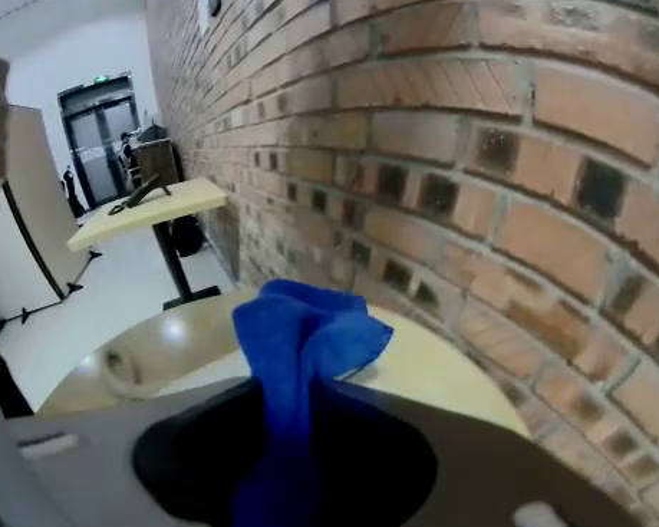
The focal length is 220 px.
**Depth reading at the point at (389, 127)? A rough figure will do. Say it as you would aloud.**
twenty-five centimetres

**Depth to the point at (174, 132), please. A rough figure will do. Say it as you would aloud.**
one hundred eighty-three centimetres

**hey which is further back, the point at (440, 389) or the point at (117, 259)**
the point at (117, 259)

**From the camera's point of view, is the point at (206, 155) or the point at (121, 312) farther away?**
the point at (121, 312)

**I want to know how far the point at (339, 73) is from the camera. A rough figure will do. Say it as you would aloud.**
twenty-six centimetres

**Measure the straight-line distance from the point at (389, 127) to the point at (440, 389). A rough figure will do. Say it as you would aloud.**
thirty-one centimetres

